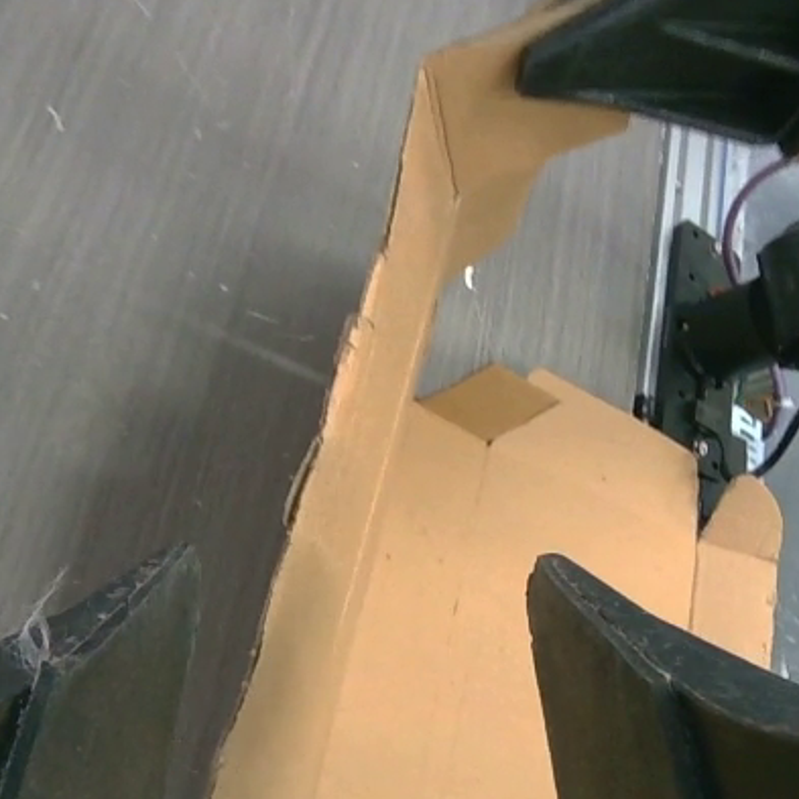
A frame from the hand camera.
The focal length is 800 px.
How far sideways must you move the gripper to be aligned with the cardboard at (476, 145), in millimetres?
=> Right 33 mm
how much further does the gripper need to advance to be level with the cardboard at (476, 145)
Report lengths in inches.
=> 5.3 in
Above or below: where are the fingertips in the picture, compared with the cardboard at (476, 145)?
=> Below
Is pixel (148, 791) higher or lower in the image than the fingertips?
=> Lower
